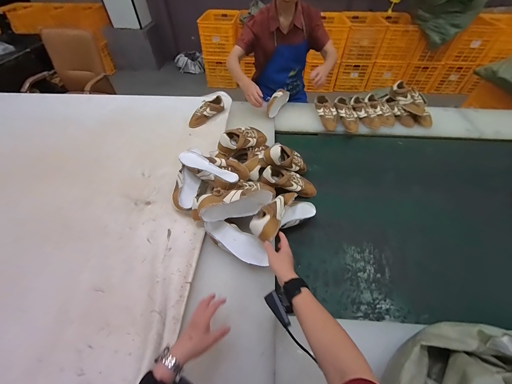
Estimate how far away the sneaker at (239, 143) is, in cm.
88.8
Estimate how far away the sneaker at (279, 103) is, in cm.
121.5
